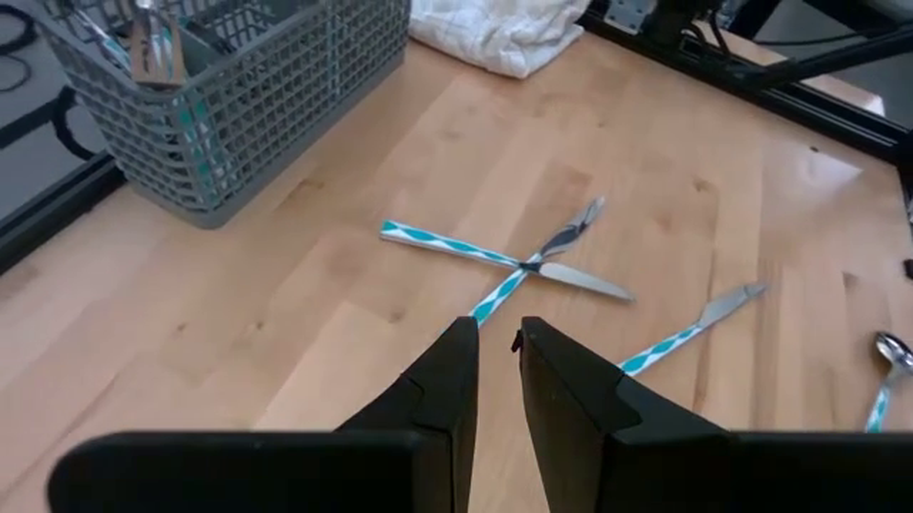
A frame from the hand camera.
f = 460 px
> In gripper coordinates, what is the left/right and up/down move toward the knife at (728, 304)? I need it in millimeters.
It's 235 mm to the right and 126 mm down in the gripper's frame.
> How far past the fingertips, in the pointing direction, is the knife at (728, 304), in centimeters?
Still 28.8 cm.
